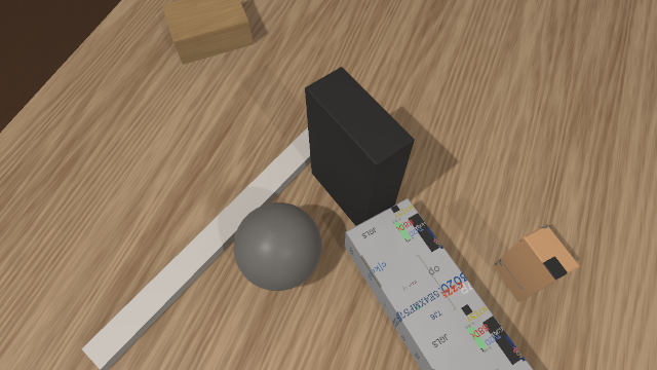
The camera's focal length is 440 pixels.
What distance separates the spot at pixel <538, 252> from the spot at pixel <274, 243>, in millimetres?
153 mm

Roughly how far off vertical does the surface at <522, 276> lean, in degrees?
0 degrees

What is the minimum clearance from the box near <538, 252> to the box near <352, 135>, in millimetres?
78 mm

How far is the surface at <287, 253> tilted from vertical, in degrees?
56 degrees

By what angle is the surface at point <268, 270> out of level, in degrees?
52 degrees

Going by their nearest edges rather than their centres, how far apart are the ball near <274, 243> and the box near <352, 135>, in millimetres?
29 mm

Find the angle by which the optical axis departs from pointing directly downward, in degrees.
28 degrees

